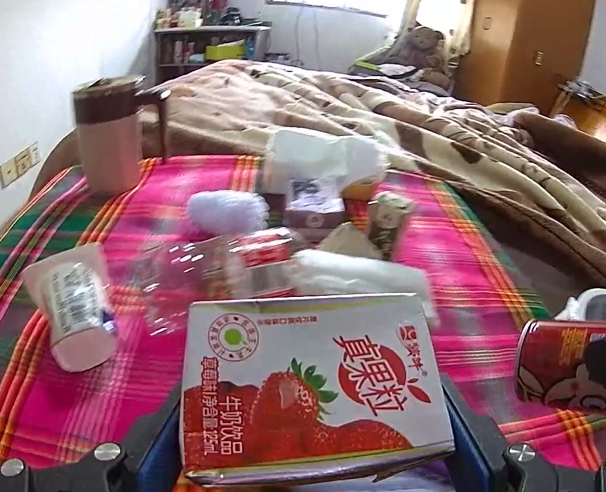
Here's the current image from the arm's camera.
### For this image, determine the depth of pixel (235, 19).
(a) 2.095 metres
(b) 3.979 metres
a

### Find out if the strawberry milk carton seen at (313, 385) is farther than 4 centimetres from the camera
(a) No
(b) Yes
b

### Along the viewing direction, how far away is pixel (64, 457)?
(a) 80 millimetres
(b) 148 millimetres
b

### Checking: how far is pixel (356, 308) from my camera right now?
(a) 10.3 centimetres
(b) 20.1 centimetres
a

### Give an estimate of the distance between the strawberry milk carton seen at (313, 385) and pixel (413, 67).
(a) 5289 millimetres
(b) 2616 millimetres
b

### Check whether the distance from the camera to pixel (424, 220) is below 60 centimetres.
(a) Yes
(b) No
a

